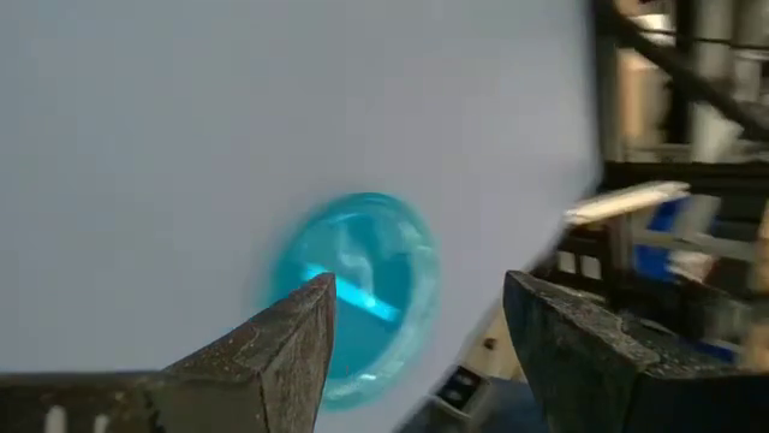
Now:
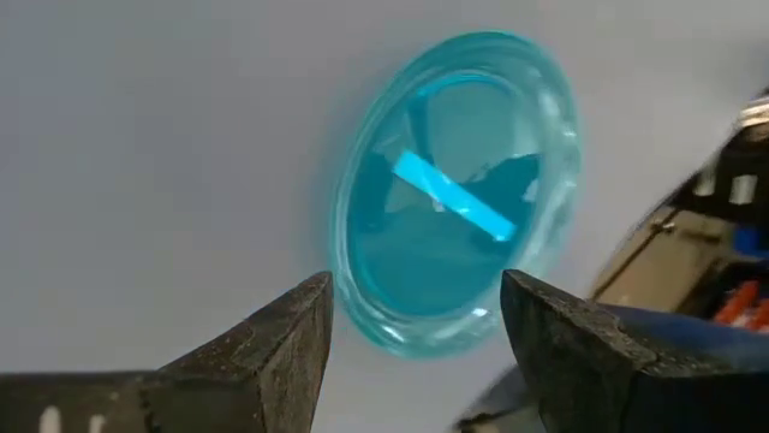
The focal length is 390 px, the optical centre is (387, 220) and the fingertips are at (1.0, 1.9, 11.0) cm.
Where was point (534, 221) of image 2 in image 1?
[410, 307]
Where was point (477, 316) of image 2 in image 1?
[368, 380]
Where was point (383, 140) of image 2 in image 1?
[296, 253]
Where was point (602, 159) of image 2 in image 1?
[457, 261]
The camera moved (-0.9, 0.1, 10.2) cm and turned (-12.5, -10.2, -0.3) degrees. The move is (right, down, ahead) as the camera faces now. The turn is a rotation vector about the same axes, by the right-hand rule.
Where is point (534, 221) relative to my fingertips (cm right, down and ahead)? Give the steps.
In image 1: (410, 307)
Lens distortion: small
With the camera's turn undone = (410, 307) rotated by (12.5, 10.2, 0.3) degrees = (480, 222)
Shift in x = 480 - 534 = -54 px
Pixels from centre = 480 - 387 = 93 px
Depth = (focal length * move right - pixels from centre * move ahead) / shift = (390 * (-0.9) - 93 * 10.2) / (-54) = (-351 - 948.6) / (-54) = -1299.6 / (-54) = 24.1 cm
Right of the camera = (x - centre x) * depth / focal length = (534 - 387) * 24.1 / 390 = 9.1 cm
Down from the camera = (y - centre y) * depth / focal length = (221 - 220) * 24.1 / 390 = 0.1 cm
Offset = (right, down, depth) - fingertips = (9.1, 0.1, 24.1) - (1.0, 1.9, 11.0) = (8.1, -1.8, 13.1) cm
Would the fingertips close on that exact spot? no
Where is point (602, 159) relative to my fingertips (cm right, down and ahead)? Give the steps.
In image 1: (457, 261)
Lens distortion: small
With the camera's turn undone = (457, 261) rotated by (12.5, 10.2, 0.3) degrees = (532, 176)
Shift in x = 532 - 602 = -70 px
Pixels from centre = 532 - 387 = 145 px
Depth = (focal length * move right - pixels from centre * move ahead) / shift = (390 * (-0.9) - 145 * 10.2) / (-70) = (-351 - 1479) / (-70) = -1830 / (-70) = 26.1 cm
Right of the camera = (x - centre x) * depth / focal length = (602 - 387) * 26.1 / 390 = 14.4 cm
Down from the camera = (y - centre y) * depth / focal length = (159 - 220) * 26.1 / 390 = -4.1 cm
Offset = (right, down, depth) - fingertips = (14.4, -4.1, 26.1) - (1.0, 1.9, 11.0) = (13.4, -6.0, 15.1) cm
Would the fingertips close on that exact spot? no
